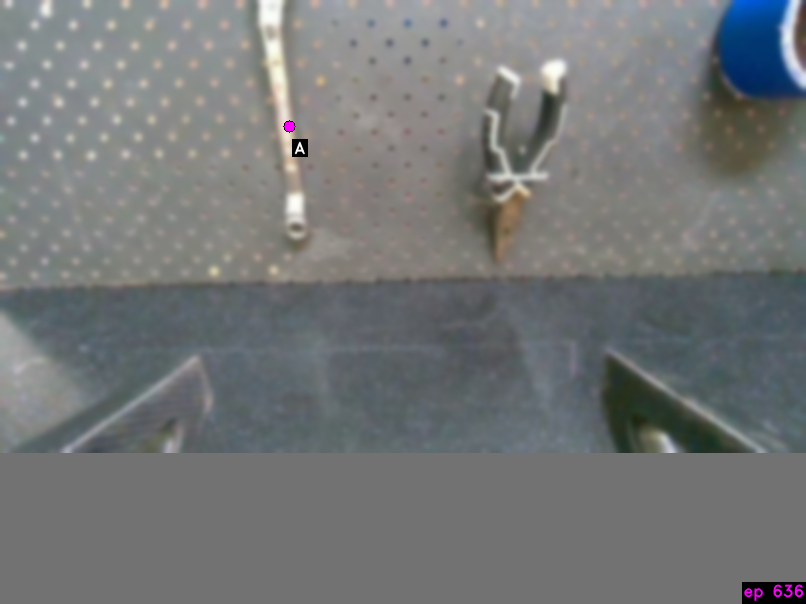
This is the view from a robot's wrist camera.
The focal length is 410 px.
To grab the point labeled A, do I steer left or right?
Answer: left
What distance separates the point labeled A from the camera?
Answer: approx. 30.5cm
